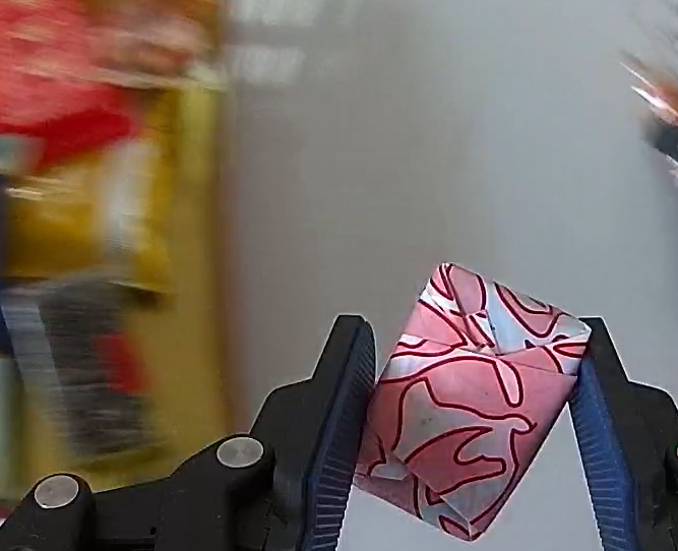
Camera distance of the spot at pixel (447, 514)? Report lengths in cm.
10.5 cm.
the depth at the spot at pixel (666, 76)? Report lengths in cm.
36.9 cm.
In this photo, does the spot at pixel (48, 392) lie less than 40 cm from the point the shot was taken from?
Yes.
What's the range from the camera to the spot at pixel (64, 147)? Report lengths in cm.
20.9 cm.
